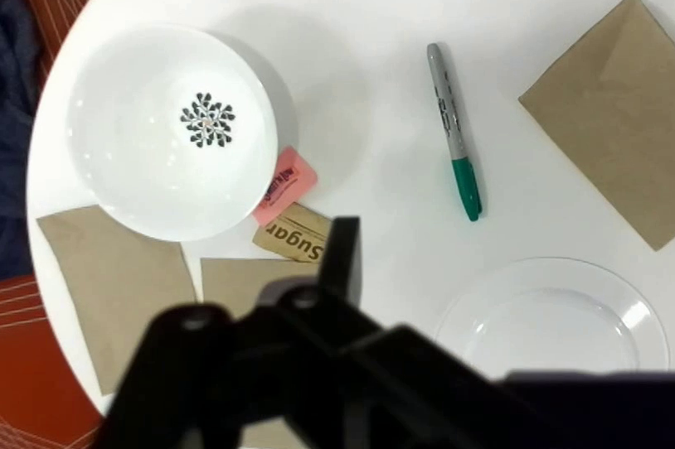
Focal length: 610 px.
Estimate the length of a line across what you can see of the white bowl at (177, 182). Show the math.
True span: about 14.7 cm
Edges: (108, 40), (236, 223)
Apparent span = sqrt((236 - 108)^2 + (223 - 40)^2) = 223 px
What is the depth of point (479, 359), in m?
0.50
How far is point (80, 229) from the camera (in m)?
0.50
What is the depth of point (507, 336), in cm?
49.6
